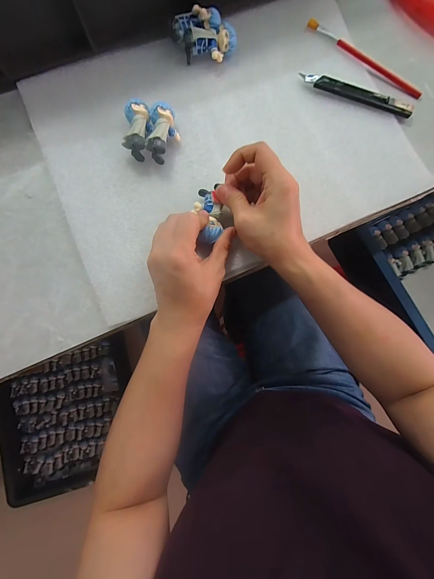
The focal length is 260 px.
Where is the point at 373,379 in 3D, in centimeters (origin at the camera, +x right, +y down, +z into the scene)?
(16.0, 9.2, 27.1)

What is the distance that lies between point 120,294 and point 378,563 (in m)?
0.278

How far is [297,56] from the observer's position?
332mm

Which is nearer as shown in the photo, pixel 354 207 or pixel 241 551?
pixel 241 551

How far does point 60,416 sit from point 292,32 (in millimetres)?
1147

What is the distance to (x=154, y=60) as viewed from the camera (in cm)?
33.0

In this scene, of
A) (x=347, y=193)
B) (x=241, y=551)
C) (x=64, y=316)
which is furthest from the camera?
(x=347, y=193)

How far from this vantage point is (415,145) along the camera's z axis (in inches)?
12.83

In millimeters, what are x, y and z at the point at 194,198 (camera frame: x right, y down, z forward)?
(-26, -104, 303)

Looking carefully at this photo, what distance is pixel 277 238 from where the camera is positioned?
9.25 inches

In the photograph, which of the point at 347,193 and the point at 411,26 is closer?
the point at 347,193

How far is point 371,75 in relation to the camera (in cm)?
33.9

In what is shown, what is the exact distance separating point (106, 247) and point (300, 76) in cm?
31.5

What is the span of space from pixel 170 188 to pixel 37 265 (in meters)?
0.168

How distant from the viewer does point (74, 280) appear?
0.285m

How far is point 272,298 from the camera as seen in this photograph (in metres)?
0.455

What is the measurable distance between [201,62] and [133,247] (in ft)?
0.827

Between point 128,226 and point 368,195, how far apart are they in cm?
27.6

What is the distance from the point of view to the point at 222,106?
323 mm

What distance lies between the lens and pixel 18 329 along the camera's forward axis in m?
0.272

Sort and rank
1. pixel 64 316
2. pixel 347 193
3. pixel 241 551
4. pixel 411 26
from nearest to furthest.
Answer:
pixel 241 551
pixel 64 316
pixel 347 193
pixel 411 26

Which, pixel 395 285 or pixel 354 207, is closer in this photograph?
pixel 354 207

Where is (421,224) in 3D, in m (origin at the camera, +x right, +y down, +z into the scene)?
(0.444, -0.140, 0.574)
